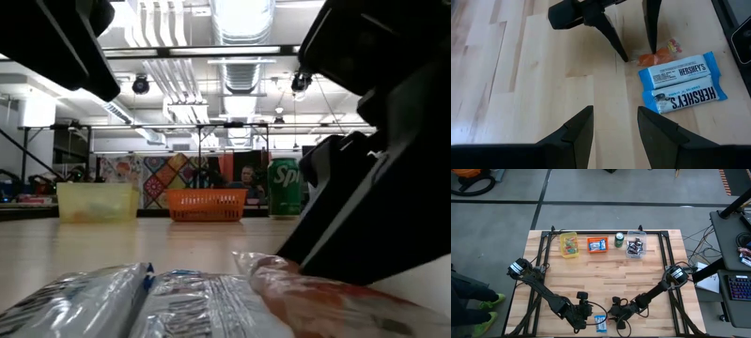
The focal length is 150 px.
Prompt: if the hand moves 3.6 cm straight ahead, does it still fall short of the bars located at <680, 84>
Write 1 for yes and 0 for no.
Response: 1

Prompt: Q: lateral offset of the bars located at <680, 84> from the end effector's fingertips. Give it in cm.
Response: Right by 8.5 cm

